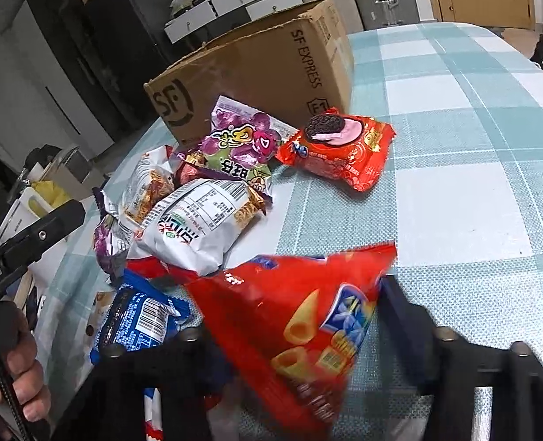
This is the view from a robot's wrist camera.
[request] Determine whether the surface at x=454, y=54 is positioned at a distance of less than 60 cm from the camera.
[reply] Yes
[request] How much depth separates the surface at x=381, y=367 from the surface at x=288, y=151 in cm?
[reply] 10.1
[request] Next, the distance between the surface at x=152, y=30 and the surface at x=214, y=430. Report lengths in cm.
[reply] 220.4
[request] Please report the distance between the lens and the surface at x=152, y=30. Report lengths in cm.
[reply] 149.1
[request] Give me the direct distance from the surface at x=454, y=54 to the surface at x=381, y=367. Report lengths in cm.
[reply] 36.8
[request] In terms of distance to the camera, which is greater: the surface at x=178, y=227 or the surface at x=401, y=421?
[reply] surface at x=178, y=227
